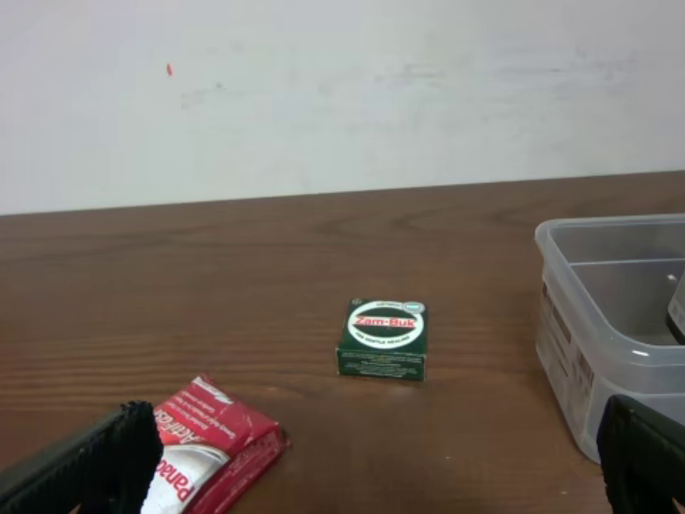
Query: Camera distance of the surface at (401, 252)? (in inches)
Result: 18.8
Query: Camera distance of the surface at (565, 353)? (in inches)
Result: 10.5
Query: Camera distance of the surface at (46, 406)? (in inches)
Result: 13.3
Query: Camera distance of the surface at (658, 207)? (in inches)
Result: 20.1
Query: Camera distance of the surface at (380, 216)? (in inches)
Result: 21.8
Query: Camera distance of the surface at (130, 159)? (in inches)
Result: 23.6
